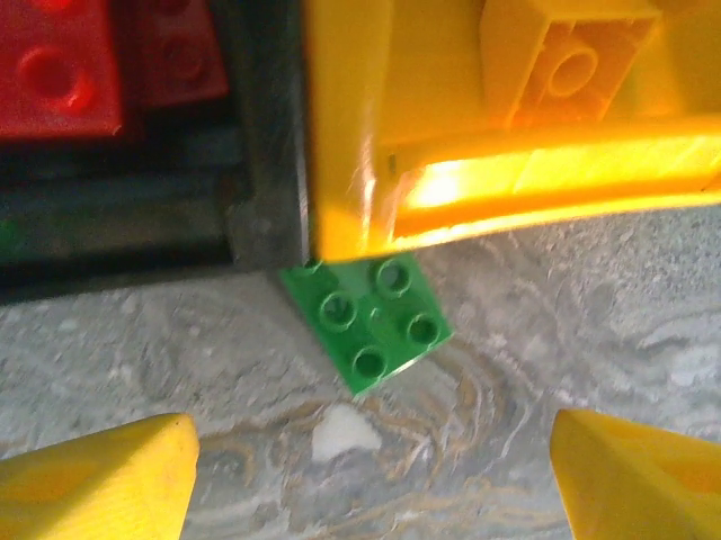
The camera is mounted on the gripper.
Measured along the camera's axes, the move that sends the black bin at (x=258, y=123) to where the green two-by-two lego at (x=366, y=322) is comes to 1.6 cm to the right, 3.5 cm down and 4.6 cm forward.
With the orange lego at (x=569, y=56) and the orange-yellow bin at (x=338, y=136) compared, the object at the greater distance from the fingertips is the orange lego.
